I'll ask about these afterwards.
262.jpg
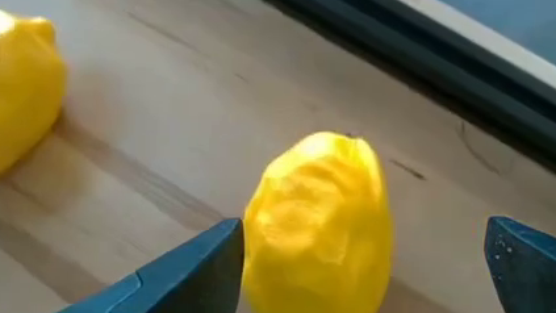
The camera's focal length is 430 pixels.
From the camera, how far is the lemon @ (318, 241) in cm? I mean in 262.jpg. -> roughly 11.4 cm
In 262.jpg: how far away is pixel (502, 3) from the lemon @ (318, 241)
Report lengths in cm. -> roughly 122.2 cm
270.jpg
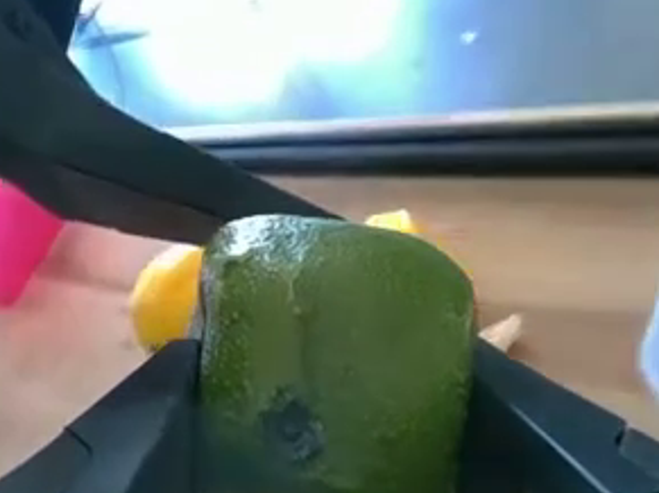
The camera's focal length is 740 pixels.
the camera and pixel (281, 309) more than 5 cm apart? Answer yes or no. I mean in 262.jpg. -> yes
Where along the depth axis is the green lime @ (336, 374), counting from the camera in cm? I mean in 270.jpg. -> roughly 9.0 cm
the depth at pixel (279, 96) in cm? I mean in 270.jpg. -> roughly 218.0 cm
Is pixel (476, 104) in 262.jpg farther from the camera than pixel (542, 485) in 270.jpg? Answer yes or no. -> yes
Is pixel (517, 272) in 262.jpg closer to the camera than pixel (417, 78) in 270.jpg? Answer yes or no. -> yes
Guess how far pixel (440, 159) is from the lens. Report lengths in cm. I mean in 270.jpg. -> roughly 38.1 cm
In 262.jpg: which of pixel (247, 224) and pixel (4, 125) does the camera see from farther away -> pixel (4, 125)
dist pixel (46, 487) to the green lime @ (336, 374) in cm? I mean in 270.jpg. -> roughly 3.9 cm
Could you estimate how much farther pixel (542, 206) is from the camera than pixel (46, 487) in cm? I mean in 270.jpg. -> roughly 28.5 cm
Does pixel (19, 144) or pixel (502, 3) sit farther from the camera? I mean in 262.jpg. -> pixel (502, 3)
